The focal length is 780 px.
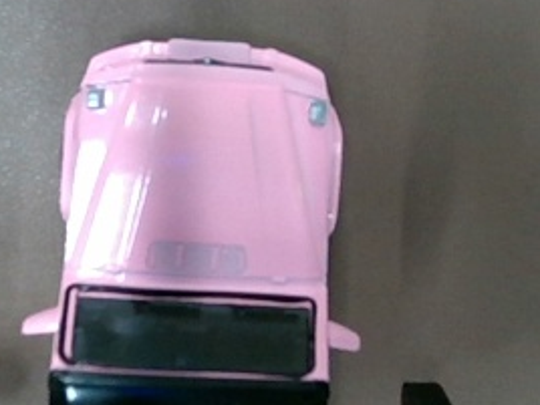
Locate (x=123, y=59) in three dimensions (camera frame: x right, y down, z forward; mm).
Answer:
(-25, -25, 133)

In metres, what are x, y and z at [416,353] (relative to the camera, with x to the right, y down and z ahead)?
(0.031, 0.032, 0.174)

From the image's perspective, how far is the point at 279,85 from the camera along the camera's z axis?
13.1cm

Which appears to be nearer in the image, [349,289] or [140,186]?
[140,186]

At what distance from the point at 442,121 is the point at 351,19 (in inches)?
1.13

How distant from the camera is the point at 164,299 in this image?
12.7 cm

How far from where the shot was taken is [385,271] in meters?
0.170

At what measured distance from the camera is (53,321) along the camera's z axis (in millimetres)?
160

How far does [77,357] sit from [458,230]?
0.086 meters

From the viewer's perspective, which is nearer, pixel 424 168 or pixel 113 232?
pixel 113 232

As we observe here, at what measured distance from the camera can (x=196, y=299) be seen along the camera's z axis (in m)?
0.127

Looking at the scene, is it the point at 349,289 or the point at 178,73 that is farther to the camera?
the point at 349,289

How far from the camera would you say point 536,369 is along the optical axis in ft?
0.580

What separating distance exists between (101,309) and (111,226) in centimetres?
1.3

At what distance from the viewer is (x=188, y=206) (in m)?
0.127

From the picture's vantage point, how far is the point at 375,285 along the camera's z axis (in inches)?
6.72

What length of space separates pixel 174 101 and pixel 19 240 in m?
0.056

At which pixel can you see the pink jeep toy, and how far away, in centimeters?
[194,301], 12.7 centimeters
